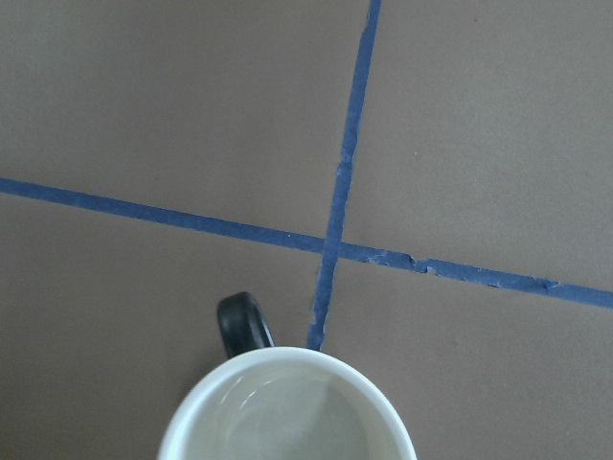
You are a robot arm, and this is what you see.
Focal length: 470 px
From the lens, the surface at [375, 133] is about 289 mm away.
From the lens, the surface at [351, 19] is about 315 mm away.
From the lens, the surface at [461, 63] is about 307 mm away.
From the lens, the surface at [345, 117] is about 293 mm away.
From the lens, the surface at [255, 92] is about 297 mm away.
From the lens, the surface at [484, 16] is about 319 mm away.
